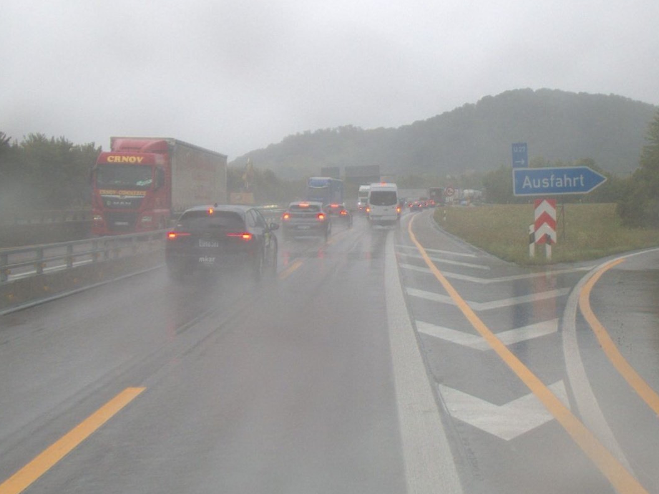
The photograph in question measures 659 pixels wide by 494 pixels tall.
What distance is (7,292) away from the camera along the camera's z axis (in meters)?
14.2

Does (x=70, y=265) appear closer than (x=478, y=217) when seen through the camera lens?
Yes

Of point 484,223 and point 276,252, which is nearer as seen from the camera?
point 276,252

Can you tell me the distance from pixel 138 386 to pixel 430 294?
20.7 metres

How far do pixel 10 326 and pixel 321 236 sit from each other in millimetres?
25223

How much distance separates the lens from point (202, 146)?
1784 centimetres

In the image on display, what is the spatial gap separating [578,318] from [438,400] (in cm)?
2114

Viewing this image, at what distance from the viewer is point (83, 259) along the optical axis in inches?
688

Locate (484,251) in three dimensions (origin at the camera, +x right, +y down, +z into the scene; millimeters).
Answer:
(4417, 118, 28527)

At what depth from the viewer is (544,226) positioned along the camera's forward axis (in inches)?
1112

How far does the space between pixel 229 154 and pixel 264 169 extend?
0.66 meters

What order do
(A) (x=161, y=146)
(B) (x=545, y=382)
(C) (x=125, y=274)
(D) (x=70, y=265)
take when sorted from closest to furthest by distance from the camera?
(B) (x=545, y=382), (D) (x=70, y=265), (C) (x=125, y=274), (A) (x=161, y=146)

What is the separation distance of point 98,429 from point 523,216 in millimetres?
22600

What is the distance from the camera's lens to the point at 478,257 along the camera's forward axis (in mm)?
28522

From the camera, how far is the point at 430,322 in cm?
2858

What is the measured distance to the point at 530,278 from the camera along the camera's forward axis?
28.3 m

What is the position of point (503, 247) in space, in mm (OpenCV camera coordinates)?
(4937, 5, 28425)

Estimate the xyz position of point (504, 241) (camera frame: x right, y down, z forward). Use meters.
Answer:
(4.98, -0.14, 28.47)

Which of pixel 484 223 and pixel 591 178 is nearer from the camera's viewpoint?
pixel 484 223

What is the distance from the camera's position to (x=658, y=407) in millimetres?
7583

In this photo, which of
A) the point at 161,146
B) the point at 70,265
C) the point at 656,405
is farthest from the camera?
the point at 161,146

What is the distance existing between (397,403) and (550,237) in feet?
66.9

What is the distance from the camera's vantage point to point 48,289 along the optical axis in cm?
1563
